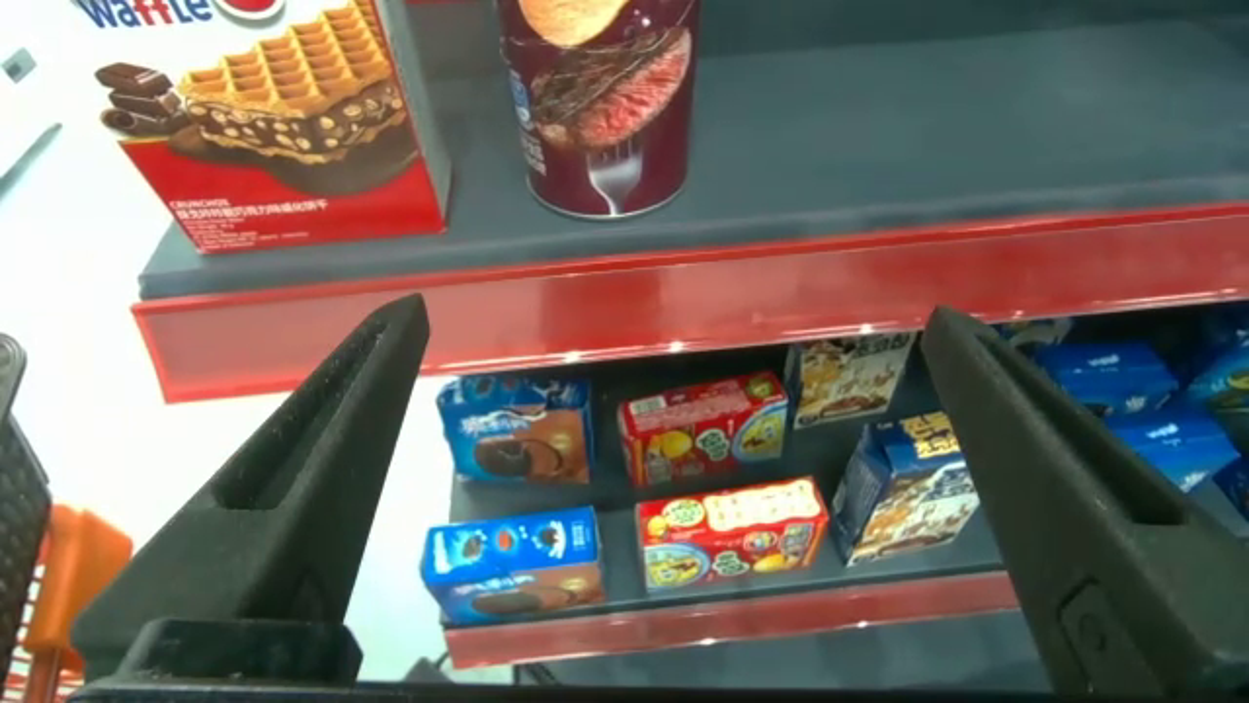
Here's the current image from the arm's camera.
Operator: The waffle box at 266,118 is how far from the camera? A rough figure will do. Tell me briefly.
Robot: 8 inches from the camera.
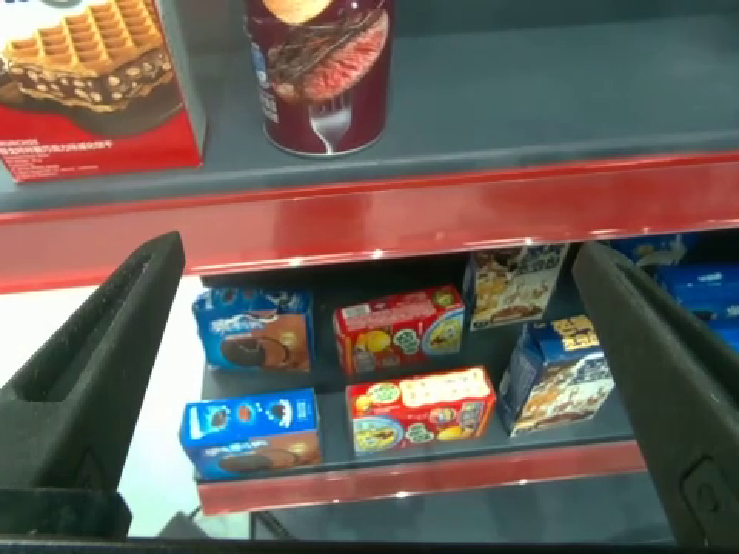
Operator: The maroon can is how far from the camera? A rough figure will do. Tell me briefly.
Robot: 8 inches from the camera.
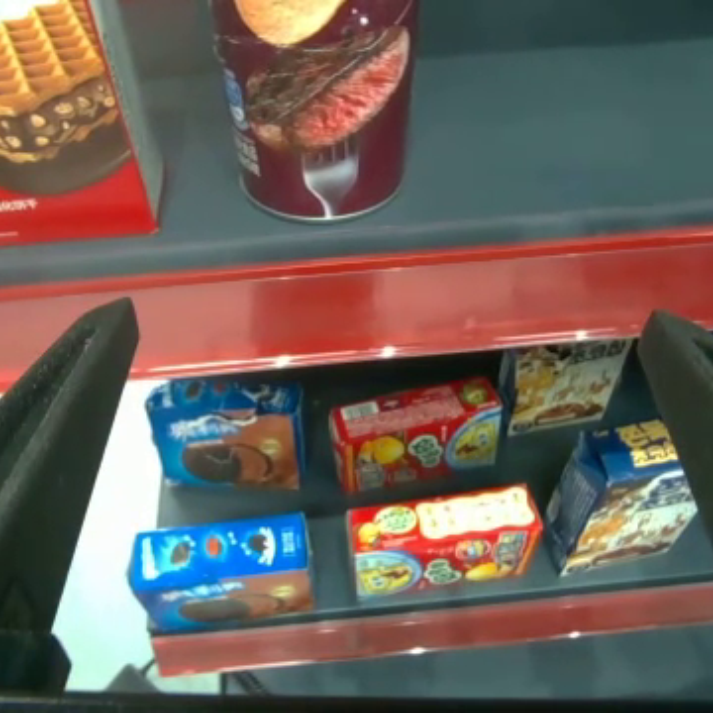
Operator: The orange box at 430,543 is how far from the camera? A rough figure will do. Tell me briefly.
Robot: 18 inches from the camera.
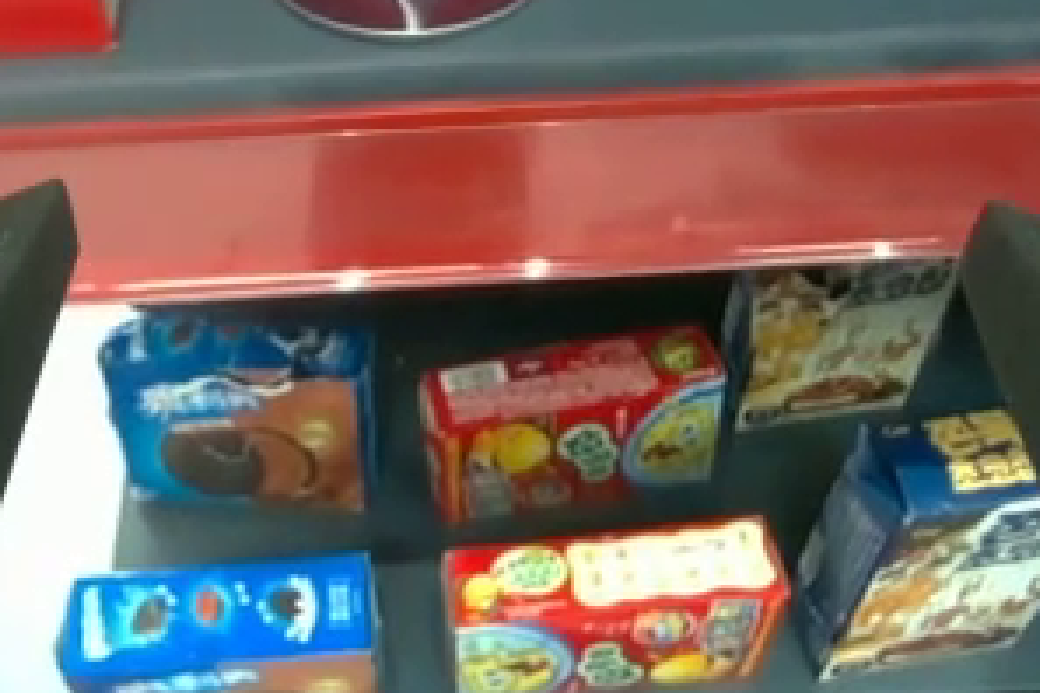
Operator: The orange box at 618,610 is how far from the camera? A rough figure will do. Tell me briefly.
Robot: 18 inches from the camera.
